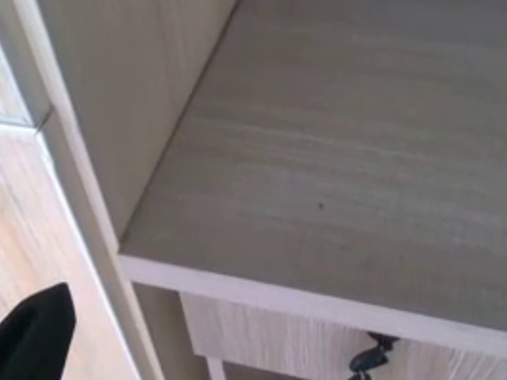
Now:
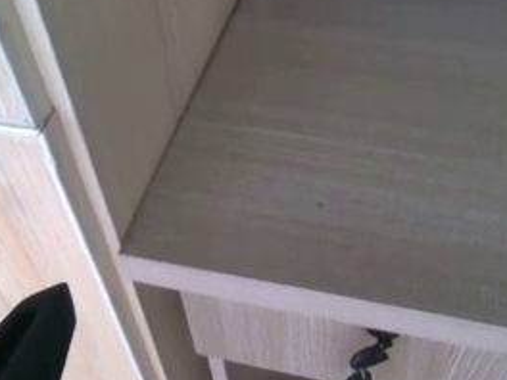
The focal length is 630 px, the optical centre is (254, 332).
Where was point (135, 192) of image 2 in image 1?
[134, 192]
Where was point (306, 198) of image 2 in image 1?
[307, 199]
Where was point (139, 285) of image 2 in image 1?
[137, 285]
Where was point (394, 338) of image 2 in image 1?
[394, 342]
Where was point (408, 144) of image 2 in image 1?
[410, 146]
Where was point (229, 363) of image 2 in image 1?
[228, 364]
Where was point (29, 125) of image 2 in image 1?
[27, 124]
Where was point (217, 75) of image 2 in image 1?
[219, 74]
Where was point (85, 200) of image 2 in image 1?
[83, 199]
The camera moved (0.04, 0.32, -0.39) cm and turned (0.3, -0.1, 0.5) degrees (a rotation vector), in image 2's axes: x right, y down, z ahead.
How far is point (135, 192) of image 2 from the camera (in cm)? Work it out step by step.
Same point in image 1: (134, 192)
Lens distortion: small
Corrected for the turn = (134, 192) rotated by (-0.3, 0.1, -0.5) degrees = (134, 197)
Disparity in y = 197 - 192 = 5 px, too small to triangulate
Estimated depth ≈ 41.8 cm
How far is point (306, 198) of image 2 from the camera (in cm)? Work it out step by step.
Same point in image 1: (307, 199)
Lens distortion: small
Corrected for the turn = (307, 199) rotated by (-0.3, 0.1, -0.5) degrees = (307, 202)
Disparity in y = 202 - 198 = 4 px, too small to triangulate
Estimated depth ≈ 42.7 cm
